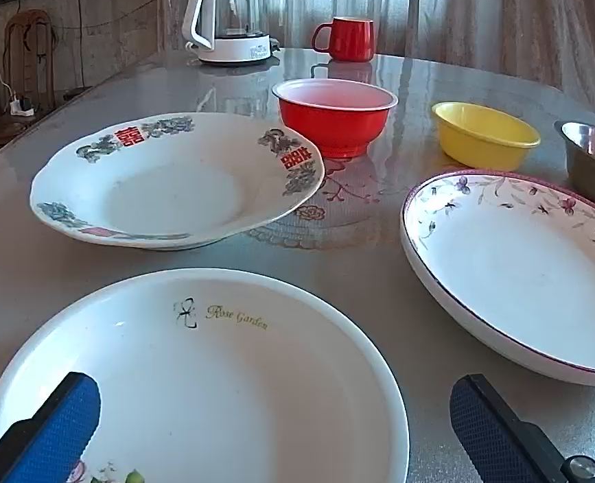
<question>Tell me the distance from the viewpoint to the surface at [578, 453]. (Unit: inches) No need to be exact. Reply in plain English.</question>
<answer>The surface at [578, 453] has a depth from the camera of 6 in.</answer>
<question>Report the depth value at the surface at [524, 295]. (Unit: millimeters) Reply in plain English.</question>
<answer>The range from the camera to the surface at [524, 295] is 225 mm.</answer>
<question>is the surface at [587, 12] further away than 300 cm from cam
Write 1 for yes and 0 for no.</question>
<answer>0</answer>
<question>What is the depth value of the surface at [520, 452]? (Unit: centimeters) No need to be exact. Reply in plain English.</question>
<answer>In camera coordinates, the surface at [520, 452] has a depth of 7 cm.</answer>
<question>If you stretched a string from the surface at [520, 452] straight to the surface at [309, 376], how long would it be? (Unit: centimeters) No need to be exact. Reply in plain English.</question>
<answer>From the surface at [520, 452] to the surface at [309, 376] it is 10 cm.</answer>
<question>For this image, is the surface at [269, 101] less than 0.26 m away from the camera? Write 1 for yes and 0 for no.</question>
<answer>0</answer>
